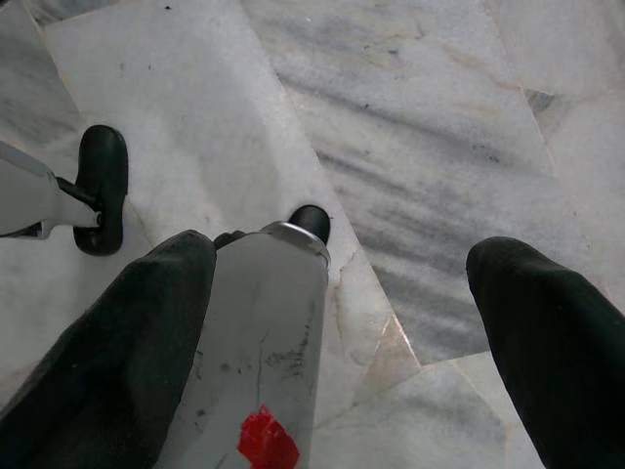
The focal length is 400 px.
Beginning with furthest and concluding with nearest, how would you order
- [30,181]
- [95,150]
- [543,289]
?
1. [95,150]
2. [30,181]
3. [543,289]

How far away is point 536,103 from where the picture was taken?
0.576 m

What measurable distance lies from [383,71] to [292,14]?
154 mm

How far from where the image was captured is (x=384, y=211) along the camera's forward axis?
594 mm

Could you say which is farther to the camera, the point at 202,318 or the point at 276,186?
the point at 276,186

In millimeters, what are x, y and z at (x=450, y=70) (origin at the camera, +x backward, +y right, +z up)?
(-572, 201, 230)

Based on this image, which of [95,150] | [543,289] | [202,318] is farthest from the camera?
[95,150]

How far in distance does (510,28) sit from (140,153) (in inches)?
22.37

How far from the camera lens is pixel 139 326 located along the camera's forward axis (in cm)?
6.2

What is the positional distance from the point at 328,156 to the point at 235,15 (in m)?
0.242

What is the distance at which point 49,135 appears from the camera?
0.585 metres

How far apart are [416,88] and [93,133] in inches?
18.52

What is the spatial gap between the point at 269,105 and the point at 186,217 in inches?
8.21

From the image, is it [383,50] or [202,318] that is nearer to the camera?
[202,318]

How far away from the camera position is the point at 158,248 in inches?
3.46

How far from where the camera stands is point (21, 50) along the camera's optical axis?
0.571 meters

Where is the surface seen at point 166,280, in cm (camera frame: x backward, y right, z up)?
(-7.3, -2.7, -1.0)

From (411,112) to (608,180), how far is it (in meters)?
0.312

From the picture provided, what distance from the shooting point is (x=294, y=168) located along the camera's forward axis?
59.0cm

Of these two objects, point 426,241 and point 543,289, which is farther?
point 426,241

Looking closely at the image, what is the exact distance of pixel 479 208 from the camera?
23.34 inches

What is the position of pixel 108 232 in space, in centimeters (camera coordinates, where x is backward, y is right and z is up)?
(-57.3, -29.5, -0.4)

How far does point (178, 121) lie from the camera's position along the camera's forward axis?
583 mm
